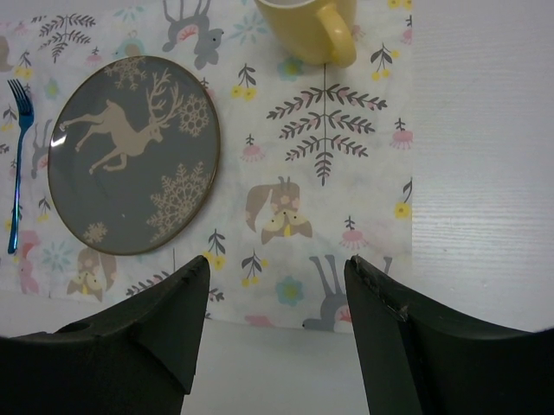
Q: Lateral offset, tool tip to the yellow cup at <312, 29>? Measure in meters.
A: 0.027 meters to the right
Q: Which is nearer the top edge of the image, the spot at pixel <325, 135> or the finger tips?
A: The spot at pixel <325, 135>
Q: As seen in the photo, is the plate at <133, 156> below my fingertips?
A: No
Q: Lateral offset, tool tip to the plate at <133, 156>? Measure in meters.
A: 0.157 meters to the left
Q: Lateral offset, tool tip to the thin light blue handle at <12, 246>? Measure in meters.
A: 0.323 meters to the left
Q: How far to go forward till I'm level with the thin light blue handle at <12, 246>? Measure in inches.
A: Approx. 6.3 inches
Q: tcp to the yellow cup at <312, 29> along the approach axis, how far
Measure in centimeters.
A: Approx. 18.8 centimeters
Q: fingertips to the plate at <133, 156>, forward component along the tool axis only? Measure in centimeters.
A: Approx. 20.9 centimeters
